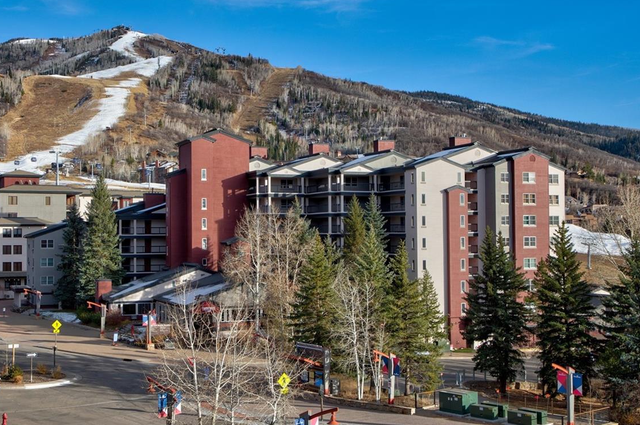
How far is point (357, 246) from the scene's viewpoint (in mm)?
58270

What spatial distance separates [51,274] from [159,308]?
70.8ft

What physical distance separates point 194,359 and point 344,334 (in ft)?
55.9

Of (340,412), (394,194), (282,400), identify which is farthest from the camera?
(394,194)

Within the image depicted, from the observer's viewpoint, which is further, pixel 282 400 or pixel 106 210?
pixel 106 210

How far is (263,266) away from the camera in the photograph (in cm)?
5347

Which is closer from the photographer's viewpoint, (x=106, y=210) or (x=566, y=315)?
(x=566, y=315)

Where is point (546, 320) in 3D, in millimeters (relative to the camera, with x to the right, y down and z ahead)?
(12692, 6058, 41298)

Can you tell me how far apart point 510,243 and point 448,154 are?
1020cm

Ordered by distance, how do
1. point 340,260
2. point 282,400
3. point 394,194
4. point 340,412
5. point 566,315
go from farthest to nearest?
point 394,194 → point 340,260 → point 566,315 → point 340,412 → point 282,400

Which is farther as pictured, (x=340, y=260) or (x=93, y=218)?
(x=93, y=218)

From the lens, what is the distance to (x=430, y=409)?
33680 mm

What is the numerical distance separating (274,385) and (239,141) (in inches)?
1800

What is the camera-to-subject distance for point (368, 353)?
128 feet

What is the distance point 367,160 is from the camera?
71449 mm

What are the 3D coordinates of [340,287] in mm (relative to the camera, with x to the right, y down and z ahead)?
(1161, 4381, 42054)

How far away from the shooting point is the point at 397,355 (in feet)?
132

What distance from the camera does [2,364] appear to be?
43728mm

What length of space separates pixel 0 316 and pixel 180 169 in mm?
22551

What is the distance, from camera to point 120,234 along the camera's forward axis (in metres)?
74.4

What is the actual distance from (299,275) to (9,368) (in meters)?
19.8

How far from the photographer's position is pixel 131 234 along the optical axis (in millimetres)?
74062

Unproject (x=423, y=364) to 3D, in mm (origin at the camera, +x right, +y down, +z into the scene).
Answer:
(5700, 8423, 40232)
